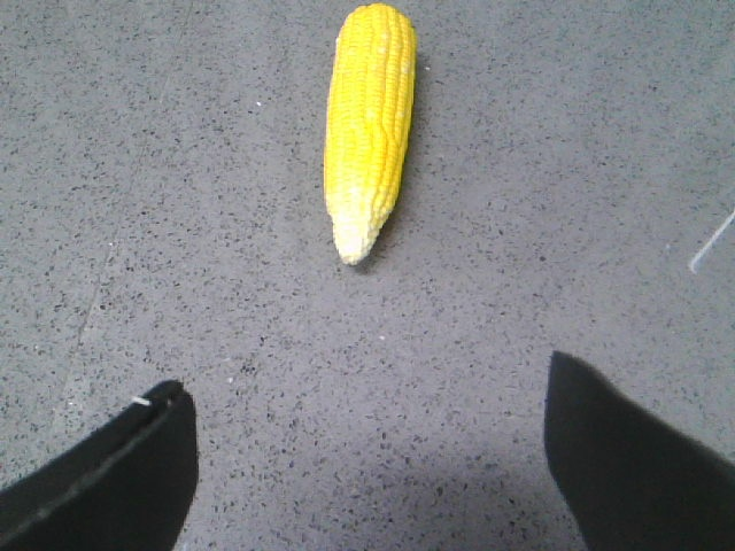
Q: To line the hand up with the corn, how far left or right, and how far up or down in inches? Leave out the unit. Positive means right and down.
A: (0.0, -1.9)
Q: Along the tool's pointing axis, how far past the tip is the corn in inches? Leave out the unit.
A: 9.3
